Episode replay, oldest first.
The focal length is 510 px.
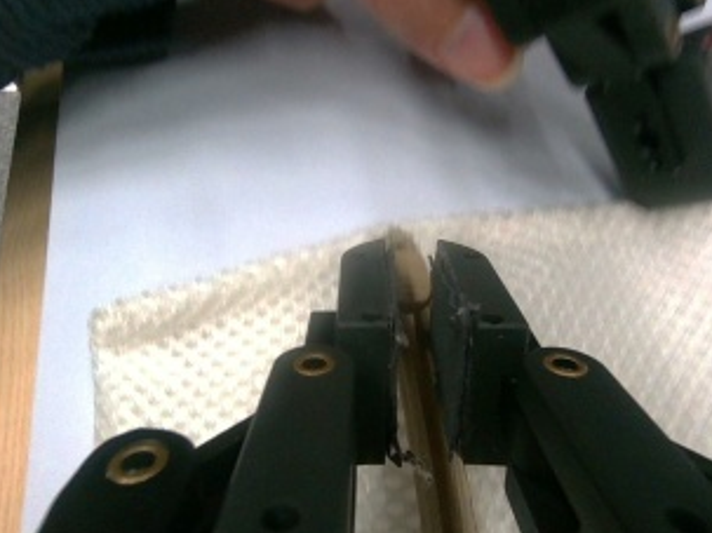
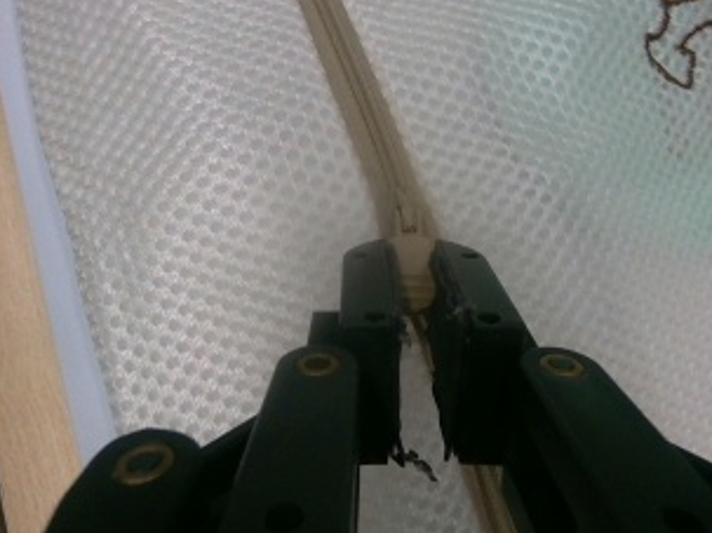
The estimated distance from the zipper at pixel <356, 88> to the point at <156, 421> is 9.1 cm.
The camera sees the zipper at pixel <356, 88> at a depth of 13.0 cm.
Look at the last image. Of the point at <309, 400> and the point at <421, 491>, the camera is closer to the point at <309, 400>.
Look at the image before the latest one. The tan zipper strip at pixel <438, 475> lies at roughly 8.5 cm from the camera.
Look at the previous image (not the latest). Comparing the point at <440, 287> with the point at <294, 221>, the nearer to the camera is the point at <440, 287>.
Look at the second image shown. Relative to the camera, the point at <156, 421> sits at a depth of 10.7 cm.
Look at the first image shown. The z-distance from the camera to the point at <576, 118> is 15.2 cm.
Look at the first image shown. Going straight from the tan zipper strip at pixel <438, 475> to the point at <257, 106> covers 12.2 cm.
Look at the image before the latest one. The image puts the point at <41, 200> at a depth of 16.8 cm.
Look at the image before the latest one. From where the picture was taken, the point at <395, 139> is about 15.2 cm away.
